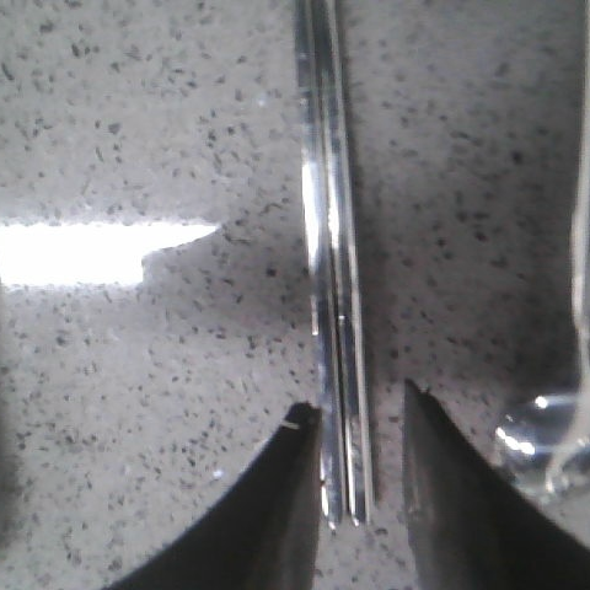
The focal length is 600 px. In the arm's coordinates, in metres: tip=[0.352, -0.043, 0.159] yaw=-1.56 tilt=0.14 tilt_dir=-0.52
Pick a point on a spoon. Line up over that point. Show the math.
Spoon: at (559, 439)
Spot straight below the gripper: (356, 363)
Gap right in the picture ≈ 0.056 m
Gap up in the picture ≈ -0.025 m
Picture right, in the arm's axes = (cos(yaw), sin(yaw)) = (cos(-1.56), sin(-1.56)) = (0.011, -1.000)
Picture up, in the arm's axes = (-sin(yaw), cos(yaw)) = (1.000, 0.011)
Move = gap right · picture right + gap up · picture up = 0.056 · (0.011, -1.000) + (-0.025) · (1.000, 0.011) = (-0.024, -0.056) m
Target = tip + move = (0.352, -0.043) + (-0.024, -0.056) = (0.328, -0.099) m
Length of the move = √((-0.024)² + (-0.056)²) = 0.061 m
Already lined up (within 0.02 m)? 0.061 ≥ 0.02, so no
